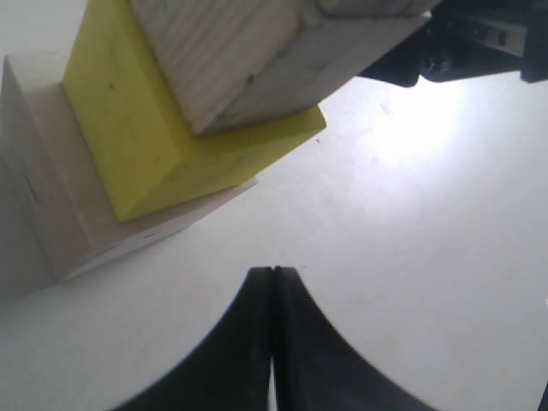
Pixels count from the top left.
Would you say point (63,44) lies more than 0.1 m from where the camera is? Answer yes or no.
yes
